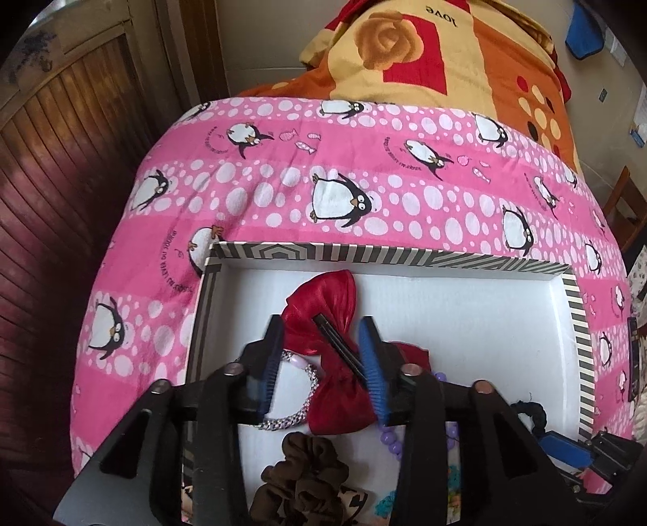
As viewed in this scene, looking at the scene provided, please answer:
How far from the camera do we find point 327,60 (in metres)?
0.297

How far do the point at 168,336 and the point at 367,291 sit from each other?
149mm

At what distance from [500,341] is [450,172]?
0.168 m

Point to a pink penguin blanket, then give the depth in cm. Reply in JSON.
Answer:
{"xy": [364, 169], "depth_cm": 21.8}

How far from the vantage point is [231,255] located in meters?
0.160

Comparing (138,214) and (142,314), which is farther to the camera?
(138,214)

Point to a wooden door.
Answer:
[53,141]

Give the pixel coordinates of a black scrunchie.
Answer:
(529, 412)

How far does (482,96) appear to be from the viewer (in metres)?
0.237

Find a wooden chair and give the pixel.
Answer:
[622, 210]

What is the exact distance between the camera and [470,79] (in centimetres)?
23.3

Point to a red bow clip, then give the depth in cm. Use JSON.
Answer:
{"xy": [327, 312], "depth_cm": 14.9}

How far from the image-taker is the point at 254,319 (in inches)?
6.38

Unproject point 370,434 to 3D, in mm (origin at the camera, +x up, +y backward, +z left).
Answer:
(-108, -130, -32)

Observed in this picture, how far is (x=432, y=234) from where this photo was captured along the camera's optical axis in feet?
0.651

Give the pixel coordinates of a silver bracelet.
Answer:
[299, 417]

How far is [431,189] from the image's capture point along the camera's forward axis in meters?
0.208

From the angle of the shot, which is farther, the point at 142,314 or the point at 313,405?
the point at 142,314

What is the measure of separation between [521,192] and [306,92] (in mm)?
341

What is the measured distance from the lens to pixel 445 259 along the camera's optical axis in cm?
15.9

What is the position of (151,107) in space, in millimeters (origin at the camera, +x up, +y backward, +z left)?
(286, -305, 306)

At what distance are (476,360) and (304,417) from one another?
13.1 centimetres

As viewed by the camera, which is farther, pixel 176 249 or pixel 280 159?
pixel 280 159
